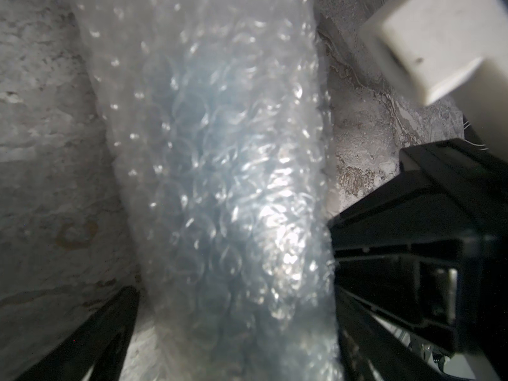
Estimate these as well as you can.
Euclidean distance to the bubble wrap seen at (206, 76) from fingertips (centimeters) = 8.6
